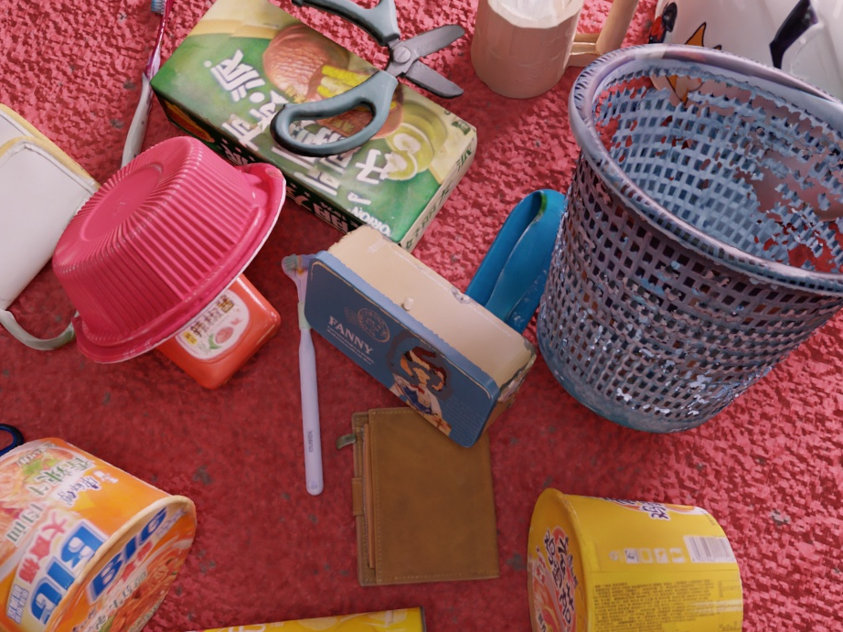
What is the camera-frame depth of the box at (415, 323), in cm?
61.3
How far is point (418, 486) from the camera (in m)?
0.613
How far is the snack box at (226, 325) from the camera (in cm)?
63.9
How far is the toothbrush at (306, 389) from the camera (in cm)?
65.6
